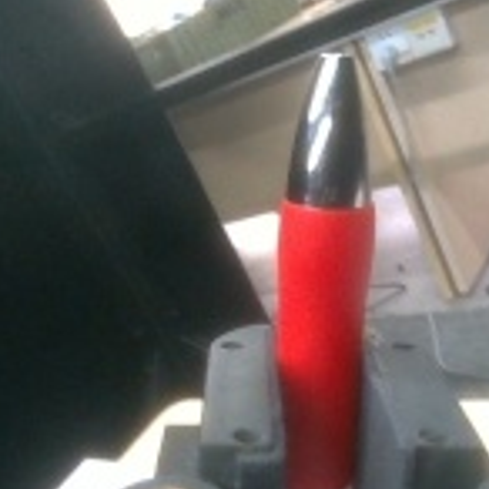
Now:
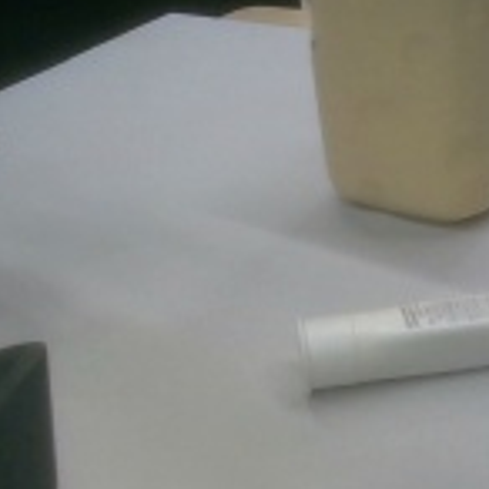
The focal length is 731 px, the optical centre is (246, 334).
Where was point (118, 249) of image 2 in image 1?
out of view
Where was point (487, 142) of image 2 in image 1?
out of view
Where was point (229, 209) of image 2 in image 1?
out of view
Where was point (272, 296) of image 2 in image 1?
out of view
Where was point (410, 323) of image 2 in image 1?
out of view
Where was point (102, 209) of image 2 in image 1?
out of view
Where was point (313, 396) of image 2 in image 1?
out of view
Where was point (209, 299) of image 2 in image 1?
out of view
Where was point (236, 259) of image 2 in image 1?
out of view
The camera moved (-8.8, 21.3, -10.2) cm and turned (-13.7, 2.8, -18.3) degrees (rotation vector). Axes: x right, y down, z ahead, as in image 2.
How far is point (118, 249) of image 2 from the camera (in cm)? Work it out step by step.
In image 1: out of view, so can't triangulate
Depth ≈ 35.6 cm
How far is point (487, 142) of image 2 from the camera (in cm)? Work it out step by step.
In image 1: out of view, so can't triangulate
Depth ≈ 29.3 cm
